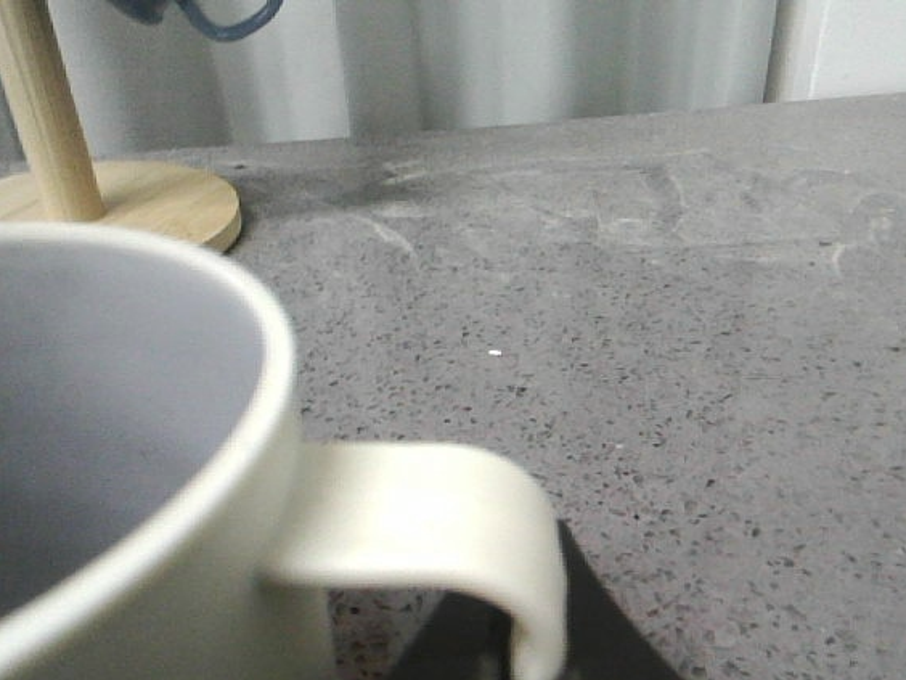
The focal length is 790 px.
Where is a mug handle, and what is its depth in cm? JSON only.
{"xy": [391, 515], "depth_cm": 7.4}
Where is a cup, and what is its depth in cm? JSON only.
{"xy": [174, 529], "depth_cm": 5.9}
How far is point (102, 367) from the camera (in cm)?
10.5
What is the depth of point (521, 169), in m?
0.411
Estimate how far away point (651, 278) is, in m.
0.305
